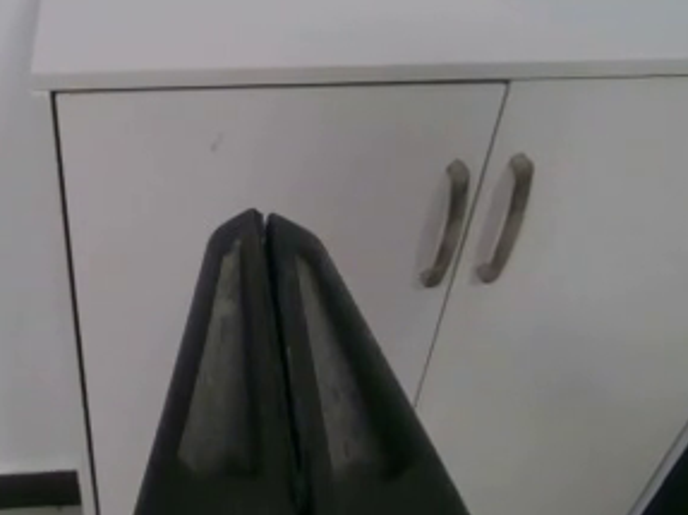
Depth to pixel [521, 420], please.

The depth is 73.5 cm.

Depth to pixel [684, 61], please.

The depth is 51.0 cm.

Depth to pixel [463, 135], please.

The depth is 49.9 cm.

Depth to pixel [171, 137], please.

The depth is 42.7 cm.

